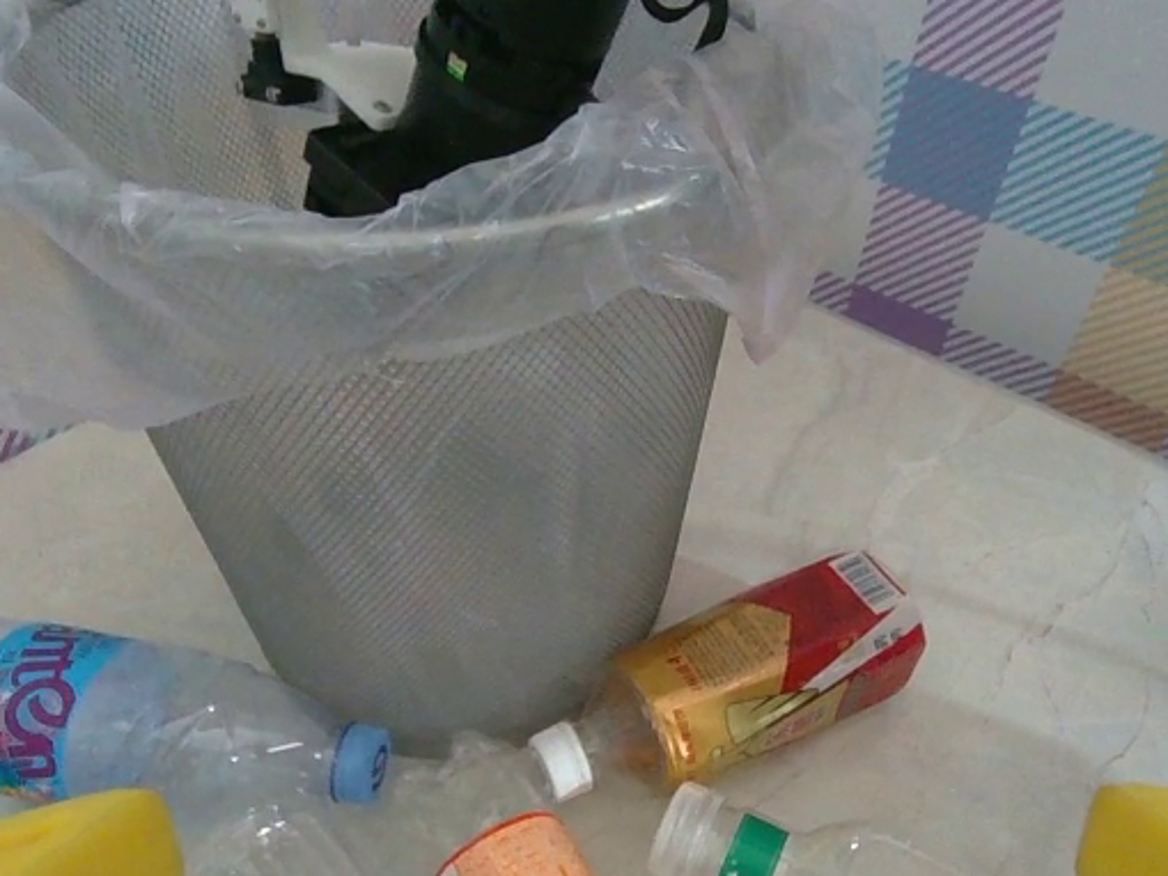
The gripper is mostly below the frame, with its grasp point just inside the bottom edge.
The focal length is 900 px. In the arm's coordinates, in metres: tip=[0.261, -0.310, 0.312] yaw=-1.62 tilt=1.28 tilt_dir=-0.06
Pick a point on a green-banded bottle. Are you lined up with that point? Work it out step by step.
Green-banded bottle: pixel (863, 872)
Where the gripper would land if lowered straight down: below the image
Error right in the image ≈ 0.117 m
Error up in the image ≈ 0.129 m
Image right, in the arm's axes = (cos(yaw), sin(yaw)) = (cos(-1.62), sin(-1.62)) = (-0.049, -0.999)
Image up, in the arm's axes = (-sin(yaw), cos(yaw)) = (0.999, -0.049)
Move = error right × image right + error up × image up = 0.117 × (-0.049, -0.999) + 0.129 × (0.999, -0.049) = (0.123, -0.123) m
New position = tip + move = (0.261, -0.310) + (0.123, -0.123) = (0.384, -0.433) m
Length of the move = √(0.123² + (-0.123)²) = 0.174 m
Lined up (within 0.02 m)? 0.174 ≥ 0.02, so no
